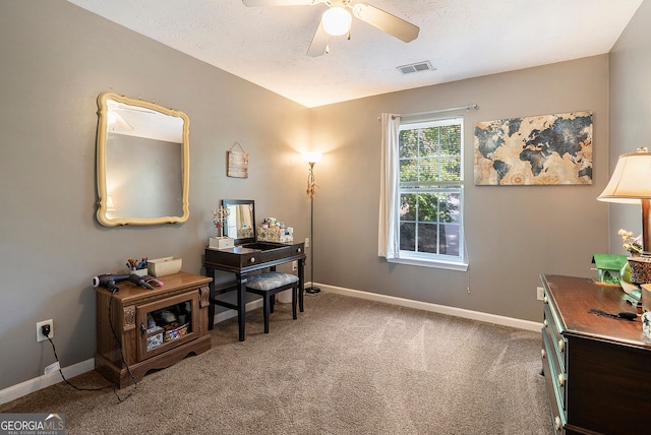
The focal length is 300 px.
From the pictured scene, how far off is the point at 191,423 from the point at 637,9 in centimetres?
380

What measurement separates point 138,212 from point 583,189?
3.82 metres

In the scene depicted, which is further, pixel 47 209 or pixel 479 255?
pixel 479 255

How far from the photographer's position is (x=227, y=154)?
3154 millimetres

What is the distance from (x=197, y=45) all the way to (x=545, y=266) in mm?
3728

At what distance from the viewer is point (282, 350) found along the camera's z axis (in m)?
2.52

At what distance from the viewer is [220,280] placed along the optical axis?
10.2 feet

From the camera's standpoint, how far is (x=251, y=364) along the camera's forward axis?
229 cm

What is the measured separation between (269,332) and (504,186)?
2708 mm

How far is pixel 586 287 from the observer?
174 centimetres

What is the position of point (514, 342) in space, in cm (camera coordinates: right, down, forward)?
(167, 110, 268)

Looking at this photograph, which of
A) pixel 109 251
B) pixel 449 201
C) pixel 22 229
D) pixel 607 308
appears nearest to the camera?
pixel 607 308

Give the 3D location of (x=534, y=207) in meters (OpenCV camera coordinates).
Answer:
(2.00, -0.09, 2.91)

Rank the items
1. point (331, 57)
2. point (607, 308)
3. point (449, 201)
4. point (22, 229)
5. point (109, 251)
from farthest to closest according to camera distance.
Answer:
point (449, 201) > point (331, 57) > point (109, 251) > point (22, 229) > point (607, 308)

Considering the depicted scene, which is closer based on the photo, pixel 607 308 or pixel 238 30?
pixel 607 308

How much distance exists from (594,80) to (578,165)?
74 cm

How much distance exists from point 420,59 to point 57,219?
313 centimetres

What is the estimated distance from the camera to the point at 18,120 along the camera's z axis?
73.2 inches

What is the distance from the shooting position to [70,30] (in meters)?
2.06

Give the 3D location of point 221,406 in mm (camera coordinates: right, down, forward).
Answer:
(-623, 1127, 1815)

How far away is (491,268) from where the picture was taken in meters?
3.12

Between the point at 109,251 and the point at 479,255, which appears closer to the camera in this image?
the point at 109,251

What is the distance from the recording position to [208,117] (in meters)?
2.96
